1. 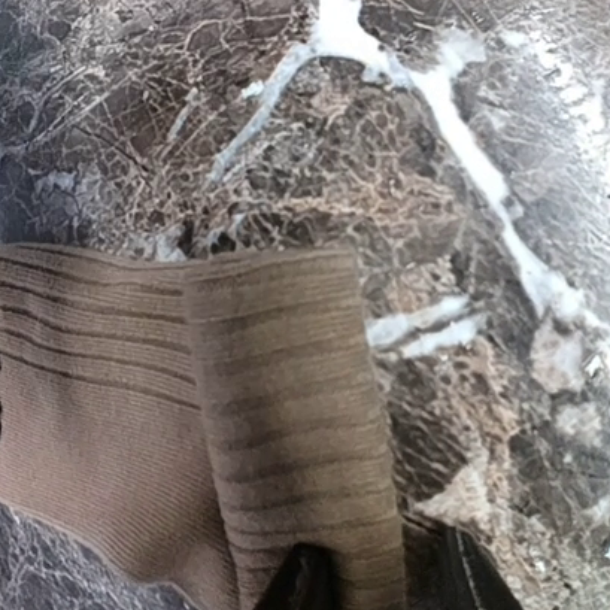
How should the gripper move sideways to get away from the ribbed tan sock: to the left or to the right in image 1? Right
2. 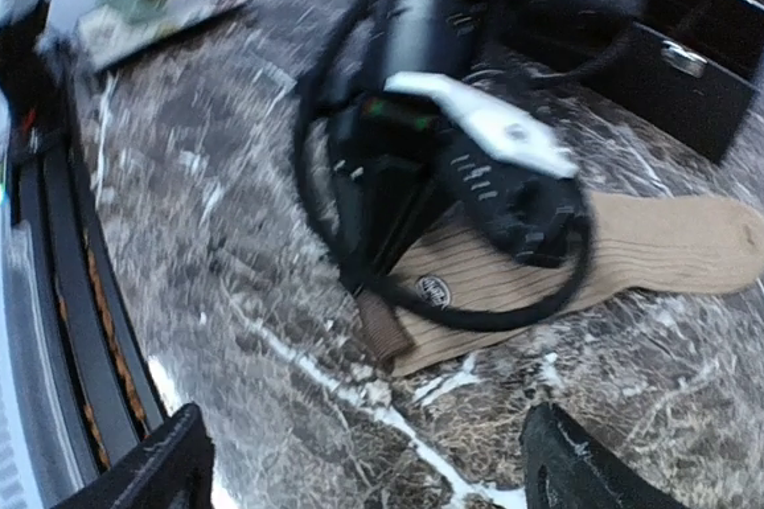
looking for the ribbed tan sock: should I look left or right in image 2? Right
